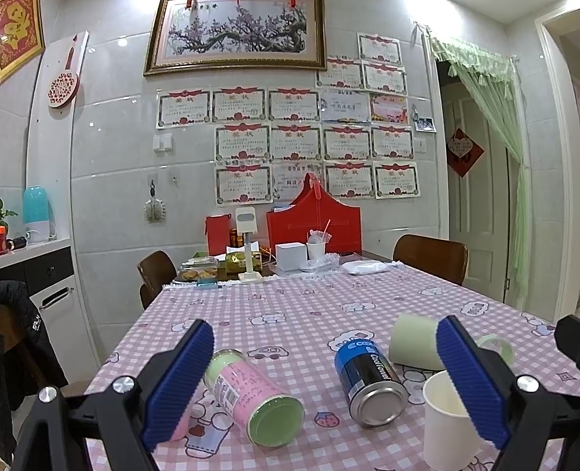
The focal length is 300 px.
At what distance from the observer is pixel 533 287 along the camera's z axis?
71.43 inches

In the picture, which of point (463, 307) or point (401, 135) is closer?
point (463, 307)

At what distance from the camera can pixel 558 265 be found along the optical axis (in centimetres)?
157.3

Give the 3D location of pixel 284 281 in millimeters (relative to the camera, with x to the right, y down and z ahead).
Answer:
(-18, 144, 943)

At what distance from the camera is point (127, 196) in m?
1.357

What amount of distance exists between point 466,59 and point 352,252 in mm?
1599

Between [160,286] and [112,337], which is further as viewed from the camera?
[112,337]

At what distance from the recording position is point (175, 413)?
7.8cm

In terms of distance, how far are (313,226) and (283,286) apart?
484mm

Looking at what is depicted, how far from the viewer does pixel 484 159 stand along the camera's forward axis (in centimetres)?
204.1

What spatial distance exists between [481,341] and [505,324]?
19.7cm

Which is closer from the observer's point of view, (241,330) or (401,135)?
(241,330)

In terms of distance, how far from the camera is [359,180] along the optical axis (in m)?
1.544

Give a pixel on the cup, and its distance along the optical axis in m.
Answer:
(445,424), 0.180 m

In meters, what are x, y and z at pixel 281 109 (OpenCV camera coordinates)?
(-0.055, -0.639, 1.441)

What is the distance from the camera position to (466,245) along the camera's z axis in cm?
227.7

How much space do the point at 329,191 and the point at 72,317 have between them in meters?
1.498

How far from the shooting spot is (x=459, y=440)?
17.5cm
